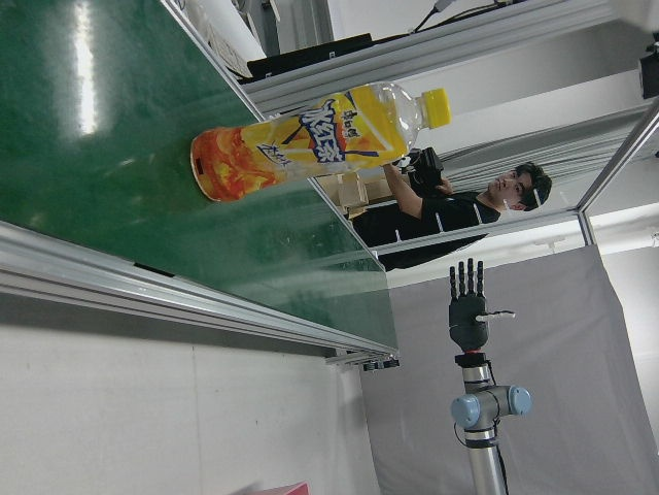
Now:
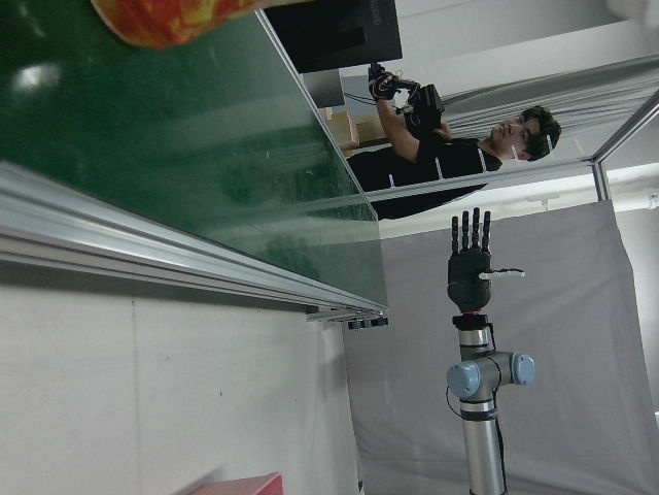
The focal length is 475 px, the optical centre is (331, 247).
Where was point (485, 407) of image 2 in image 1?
[486, 435]
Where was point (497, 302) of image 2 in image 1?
[497, 342]
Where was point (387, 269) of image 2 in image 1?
[398, 315]
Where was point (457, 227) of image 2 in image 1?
[454, 276]
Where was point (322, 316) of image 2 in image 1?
[340, 359]
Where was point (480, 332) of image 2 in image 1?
[480, 369]
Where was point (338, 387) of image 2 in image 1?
[357, 426]
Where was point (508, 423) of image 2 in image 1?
[518, 456]
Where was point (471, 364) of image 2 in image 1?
[471, 397]
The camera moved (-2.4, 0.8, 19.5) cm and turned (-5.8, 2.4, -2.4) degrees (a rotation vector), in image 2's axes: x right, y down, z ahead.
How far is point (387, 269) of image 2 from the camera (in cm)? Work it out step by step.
In image 1: (398, 315)
Lens distortion: small
Without the rotation = (398, 315) rotated by (5.8, -2.4, 2.4) degrees = (375, 269)
Shift in x = 375 - 387 = -12 px
Pixels from centre = 375 - 331 = 44 px
Depth = (focal length * move right - pixels from centre * move ahead) / shift = (475 * (-2.4) - 44 * 19.5) / (-12) = (-1140 - 858) / (-12) = -1998 / (-12) = 166.5 cm
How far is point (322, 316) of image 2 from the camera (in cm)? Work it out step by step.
In image 1: (340, 359)
Lens distortion: small
Without the rotation = (340, 359) rotated by (5.8, -2.4, 2.4) degrees = (316, 309)
Shift in y = 309 - 316 = -7 px, too small to triangulate
Depth: about 125.9 cm
